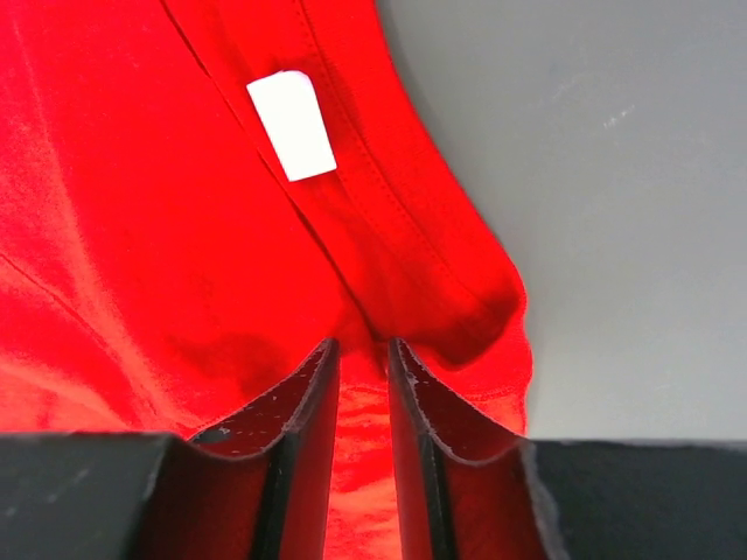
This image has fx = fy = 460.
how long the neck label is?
~2.6 cm

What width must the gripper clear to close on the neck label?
~1.5 cm

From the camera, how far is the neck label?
~11.4 cm

